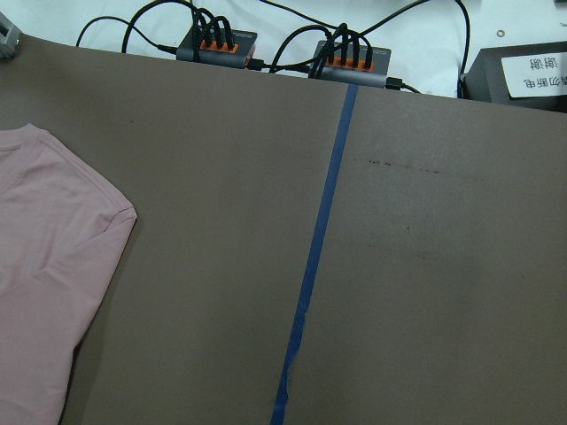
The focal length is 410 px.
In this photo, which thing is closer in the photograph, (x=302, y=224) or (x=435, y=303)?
(x=435, y=303)

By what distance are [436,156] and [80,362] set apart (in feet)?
1.221

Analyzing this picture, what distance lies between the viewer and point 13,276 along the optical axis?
39.2 cm

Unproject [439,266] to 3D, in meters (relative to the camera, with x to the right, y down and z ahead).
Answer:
(0.133, 0.047, 0.352)

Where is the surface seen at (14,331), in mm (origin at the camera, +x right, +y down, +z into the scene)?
(-250, 112, 377)

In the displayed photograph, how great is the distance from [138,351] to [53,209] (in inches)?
6.57

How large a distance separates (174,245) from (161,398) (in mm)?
132

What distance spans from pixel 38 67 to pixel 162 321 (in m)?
0.318

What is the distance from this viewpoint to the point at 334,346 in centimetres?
34.3

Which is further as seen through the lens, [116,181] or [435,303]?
[116,181]

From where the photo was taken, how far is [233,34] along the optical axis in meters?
0.531

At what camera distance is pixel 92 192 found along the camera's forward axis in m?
0.405

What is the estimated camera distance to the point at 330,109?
0.402 metres

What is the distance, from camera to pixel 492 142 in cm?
37.6

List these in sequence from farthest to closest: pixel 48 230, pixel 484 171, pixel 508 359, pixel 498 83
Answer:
1. pixel 498 83
2. pixel 48 230
3. pixel 484 171
4. pixel 508 359

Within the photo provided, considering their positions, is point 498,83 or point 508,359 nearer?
point 508,359

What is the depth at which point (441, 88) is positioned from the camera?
0.504 metres

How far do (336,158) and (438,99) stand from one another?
0.113m

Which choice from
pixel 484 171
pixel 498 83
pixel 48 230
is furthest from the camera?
pixel 498 83

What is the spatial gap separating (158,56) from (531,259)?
49.5cm

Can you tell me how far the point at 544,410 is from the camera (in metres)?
0.315

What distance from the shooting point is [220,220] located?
38.4cm

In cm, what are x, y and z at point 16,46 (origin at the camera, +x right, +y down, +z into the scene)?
(-29.8, -18.3, 45.3)
